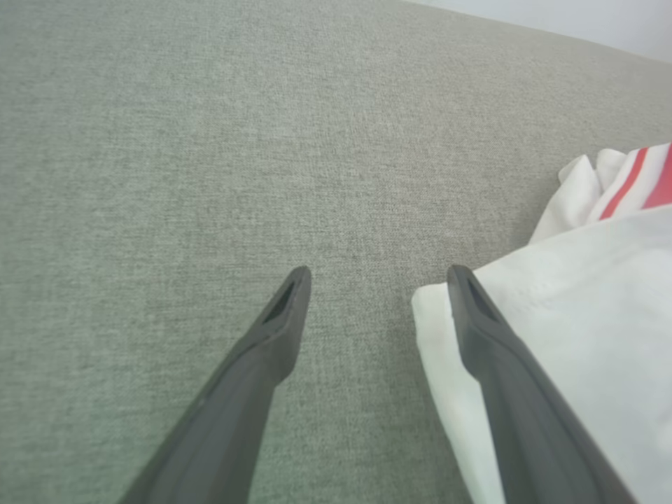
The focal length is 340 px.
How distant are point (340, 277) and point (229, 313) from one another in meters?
0.042

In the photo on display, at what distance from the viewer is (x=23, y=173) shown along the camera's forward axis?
13.8 centimetres

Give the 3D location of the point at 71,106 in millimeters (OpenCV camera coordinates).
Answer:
(-115, -63, 157)

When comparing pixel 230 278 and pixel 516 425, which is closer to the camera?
pixel 516 425

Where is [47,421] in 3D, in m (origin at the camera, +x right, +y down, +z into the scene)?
(-0.085, 0.050, 0.102)

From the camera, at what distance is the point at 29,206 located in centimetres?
13.1

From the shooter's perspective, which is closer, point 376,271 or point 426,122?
point 376,271

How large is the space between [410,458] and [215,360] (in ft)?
0.241

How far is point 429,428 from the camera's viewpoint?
114 mm

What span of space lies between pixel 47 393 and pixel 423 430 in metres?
0.119

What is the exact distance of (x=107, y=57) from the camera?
6.96 inches

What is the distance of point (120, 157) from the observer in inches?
5.76

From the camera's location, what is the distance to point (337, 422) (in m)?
0.111

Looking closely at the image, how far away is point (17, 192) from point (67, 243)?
1.22 inches

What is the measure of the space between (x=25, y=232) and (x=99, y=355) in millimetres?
55

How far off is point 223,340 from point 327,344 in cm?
3.5

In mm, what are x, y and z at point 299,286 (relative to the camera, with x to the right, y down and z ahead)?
(-10, 10, 97)

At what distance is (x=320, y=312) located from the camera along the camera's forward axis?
4.95 inches

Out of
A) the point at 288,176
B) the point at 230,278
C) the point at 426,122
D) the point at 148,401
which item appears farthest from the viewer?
the point at 426,122

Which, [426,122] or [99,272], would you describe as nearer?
[99,272]

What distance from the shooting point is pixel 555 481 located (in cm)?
4.9

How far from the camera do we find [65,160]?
0.467 ft

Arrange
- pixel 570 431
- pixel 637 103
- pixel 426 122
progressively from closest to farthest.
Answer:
pixel 570 431 → pixel 426 122 → pixel 637 103
